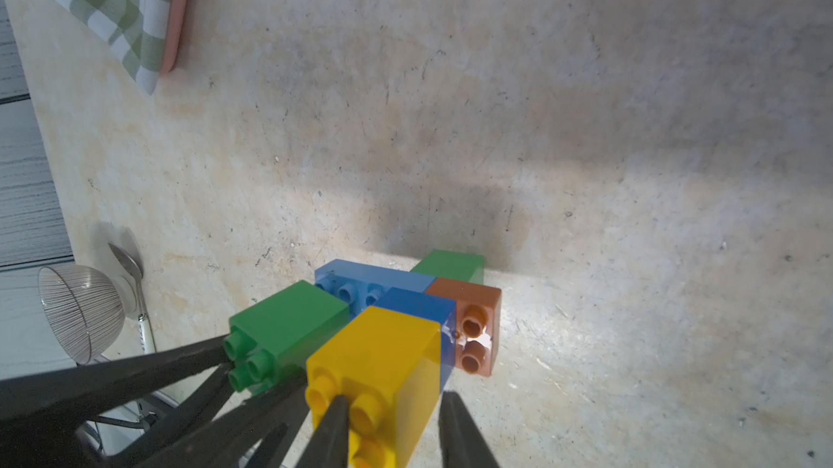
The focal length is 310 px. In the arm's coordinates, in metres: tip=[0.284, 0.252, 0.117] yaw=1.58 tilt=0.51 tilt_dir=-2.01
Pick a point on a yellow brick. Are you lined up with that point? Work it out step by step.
Yellow brick: at (378, 361)
Going straight down, the gripper lands at: (402, 399)
Offset right in the picture ≈ -0.006 m
Offset up in the picture ≈ 0.012 m
Picture right, in the arm's axes = (cos(yaw), sin(yaw)) = (cos(1.58), sin(1.58)) = (-0.009, 1.000)
Picture up, in the arm's axes = (-sin(yaw), cos(yaw)) = (-1.000, -0.009)
Move = offset right · picture right + offset up · picture up = -0.006 · (-0.009, 1.000) + 0.012 · (-1.000, -0.009) = (-0.012, -0.006) m
Goal = tip + move = (0.284, 0.252) + (-0.012, -0.006) = (0.272, 0.246) m
Length of the move = √((-0.012)² + (-0.006)²) = 0.013 m
Lined up (within 0.02 m)? 0.013 < 0.02, so yes
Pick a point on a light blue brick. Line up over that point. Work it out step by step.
Light blue brick: at (353, 281)
Going straight down, the gripper lands at: (402, 399)
Offset right in the picture ≈ -0.042 m
Offset up in the picture ≈ 0.012 m
Picture right, in the arm's axes = (cos(yaw), sin(yaw)) = (cos(1.58), sin(1.58)) = (-0.009, 1.000)
Picture up, in the arm's axes = (-sin(yaw), cos(yaw)) = (-1.000, -0.009)
Move = offset right · picture right + offset up · picture up = -0.042 · (-0.009, 1.000) + 0.012 · (-1.000, -0.009) = (-0.012, -0.042) m
Goal = tip + move = (0.284, 0.252) + (-0.012, -0.042) = (0.272, 0.210) m
Length of the move = √((-0.012)² + (-0.042)²) = 0.044 m
Lined up before moving (within 0.02 m)? 0.044 ≥ 0.02, so no
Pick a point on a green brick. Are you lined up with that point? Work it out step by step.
Green brick: at (285, 326)
Going straight down, the gripper lands at: (402, 399)
Offset right in the picture ≈ -0.049 m
Offset up in the picture ≈ 0.007 m
Picture right, in the arm's axes = (cos(yaw), sin(yaw)) = (cos(1.58), sin(1.58)) = (-0.009, 1.000)
Picture up, in the arm's axes = (-sin(yaw), cos(yaw)) = (-1.000, -0.009)
Move = offset right · picture right + offset up · picture up = -0.049 · (-0.009, 1.000) + 0.007 · (-1.000, -0.009) = (-0.007, -0.049) m
Goal = tip + move = (0.284, 0.252) + (-0.007, -0.049) = (0.277, 0.203) m
Length of the move = √((-0.007)² + (-0.049)²) = 0.049 m
Lined up (within 0.02 m)? 0.049 ≥ 0.02, so no
